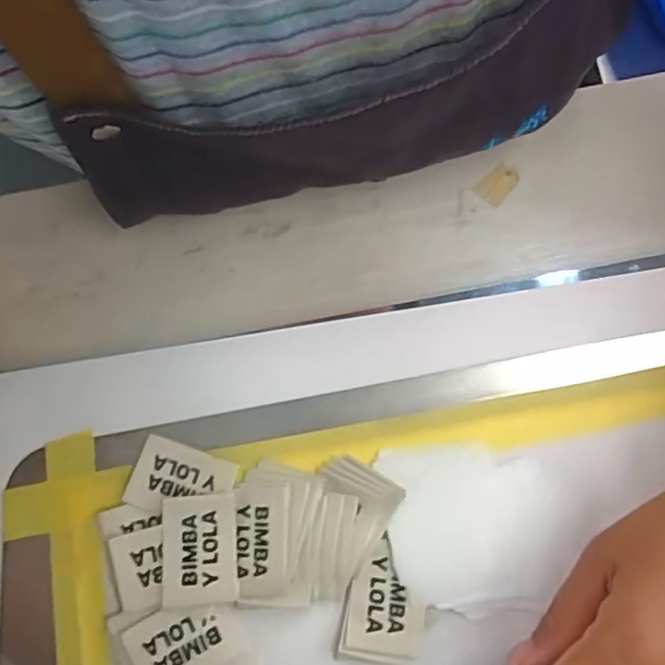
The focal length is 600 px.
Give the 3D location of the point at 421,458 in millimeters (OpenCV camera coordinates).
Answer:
(44, 62, 297)

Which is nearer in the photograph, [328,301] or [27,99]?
[27,99]

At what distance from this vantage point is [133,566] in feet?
0.920

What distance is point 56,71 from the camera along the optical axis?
0.228 meters

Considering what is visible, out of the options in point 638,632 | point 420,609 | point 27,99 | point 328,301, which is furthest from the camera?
point 328,301

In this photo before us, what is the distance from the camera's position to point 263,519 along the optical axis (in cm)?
28.4

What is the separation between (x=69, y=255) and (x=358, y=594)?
0.791ft

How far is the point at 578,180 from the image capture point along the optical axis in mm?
350

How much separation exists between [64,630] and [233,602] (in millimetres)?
82

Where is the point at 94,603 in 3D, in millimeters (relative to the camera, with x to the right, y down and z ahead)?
(-114, 130, 287)

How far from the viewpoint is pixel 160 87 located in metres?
0.243

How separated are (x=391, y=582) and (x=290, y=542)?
1.98 inches

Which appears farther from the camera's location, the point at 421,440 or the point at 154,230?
the point at 154,230

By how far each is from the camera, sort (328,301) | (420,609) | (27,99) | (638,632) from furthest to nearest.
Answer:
(328,301) → (420,609) → (27,99) → (638,632)

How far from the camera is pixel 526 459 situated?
0.295 meters

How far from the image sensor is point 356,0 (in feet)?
0.765

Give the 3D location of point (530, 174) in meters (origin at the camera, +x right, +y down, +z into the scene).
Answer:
(0.116, -0.093, 0.351)

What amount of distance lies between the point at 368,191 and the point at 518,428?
0.157m

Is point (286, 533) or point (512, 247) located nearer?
point (286, 533)

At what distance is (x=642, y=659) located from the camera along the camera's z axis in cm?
20.9

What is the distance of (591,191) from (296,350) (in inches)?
7.62

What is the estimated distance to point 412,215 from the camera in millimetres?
347

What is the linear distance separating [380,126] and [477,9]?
0.191 ft
